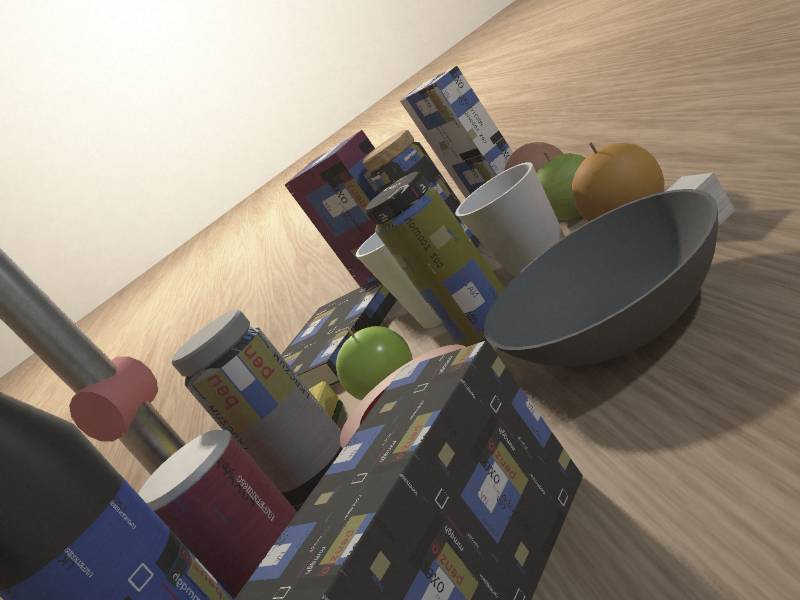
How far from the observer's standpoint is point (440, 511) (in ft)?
1.226

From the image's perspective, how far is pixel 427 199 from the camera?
66.4 cm

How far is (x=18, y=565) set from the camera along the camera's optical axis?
1.239 ft

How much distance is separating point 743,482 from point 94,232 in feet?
12.414

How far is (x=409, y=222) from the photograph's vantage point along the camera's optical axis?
25.95 inches

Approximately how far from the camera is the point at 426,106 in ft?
3.074

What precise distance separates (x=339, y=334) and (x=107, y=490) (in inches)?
19.62

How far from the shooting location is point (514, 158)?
87.7 cm

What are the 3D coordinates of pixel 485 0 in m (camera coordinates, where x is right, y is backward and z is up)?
(0.399, -3.925, 1.399)

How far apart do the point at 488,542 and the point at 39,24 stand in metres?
3.813

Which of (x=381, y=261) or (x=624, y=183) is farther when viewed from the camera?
(x=381, y=261)

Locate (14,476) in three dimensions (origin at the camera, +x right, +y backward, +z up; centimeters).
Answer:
(-17.2, -37.5, -7.9)

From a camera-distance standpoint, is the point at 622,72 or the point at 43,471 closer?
the point at 43,471

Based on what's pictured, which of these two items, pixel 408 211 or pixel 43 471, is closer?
pixel 43 471

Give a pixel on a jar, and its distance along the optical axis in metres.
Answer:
(436, 256), 0.668 metres

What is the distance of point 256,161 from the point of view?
12.732ft

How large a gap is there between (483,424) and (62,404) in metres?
1.715

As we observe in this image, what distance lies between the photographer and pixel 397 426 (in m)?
0.409
